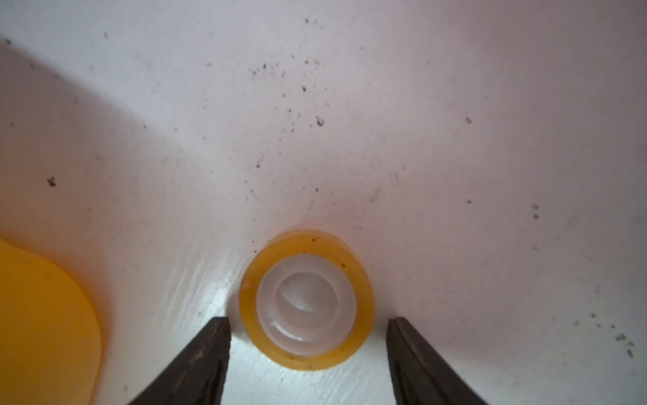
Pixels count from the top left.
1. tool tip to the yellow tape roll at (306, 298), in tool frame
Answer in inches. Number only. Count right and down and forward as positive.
(-0.2, -0.4, 0.3)
